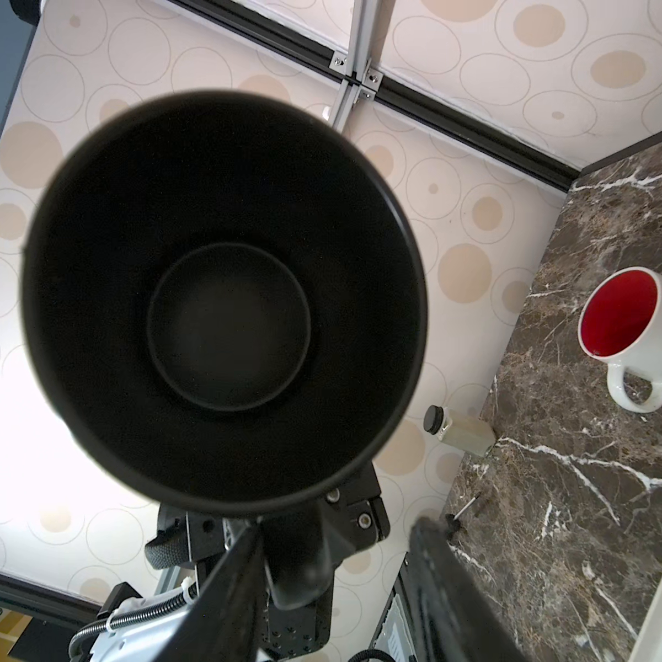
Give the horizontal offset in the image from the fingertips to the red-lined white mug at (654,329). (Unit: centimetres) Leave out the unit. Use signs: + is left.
-26.1
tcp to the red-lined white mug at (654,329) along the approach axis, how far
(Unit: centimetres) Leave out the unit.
20.6
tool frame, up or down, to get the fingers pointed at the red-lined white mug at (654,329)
down
